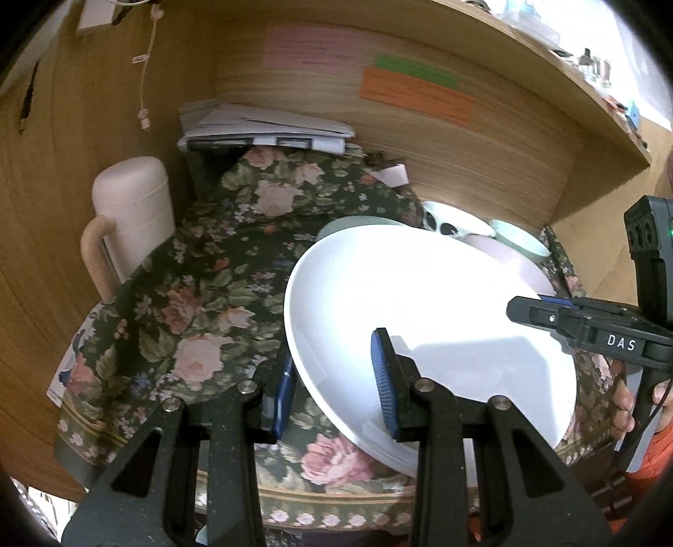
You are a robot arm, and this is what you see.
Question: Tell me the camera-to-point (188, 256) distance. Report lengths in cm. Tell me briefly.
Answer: I'd estimate 25.3 cm.

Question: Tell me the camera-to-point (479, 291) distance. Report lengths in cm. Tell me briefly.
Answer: I'd estimate 17.6 cm.

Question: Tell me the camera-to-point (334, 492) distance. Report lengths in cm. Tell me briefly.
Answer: I'd estimate 13.5 cm.

